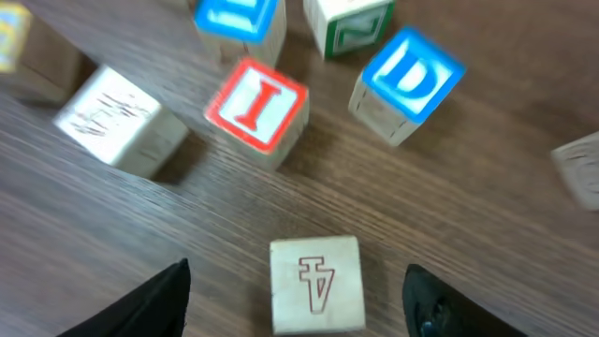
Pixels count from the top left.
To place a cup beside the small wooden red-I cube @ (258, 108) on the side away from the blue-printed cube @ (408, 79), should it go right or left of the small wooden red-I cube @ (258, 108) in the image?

left

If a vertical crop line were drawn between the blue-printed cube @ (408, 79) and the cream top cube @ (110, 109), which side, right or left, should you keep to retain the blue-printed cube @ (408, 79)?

right

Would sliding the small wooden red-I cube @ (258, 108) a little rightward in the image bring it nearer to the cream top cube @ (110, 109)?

no

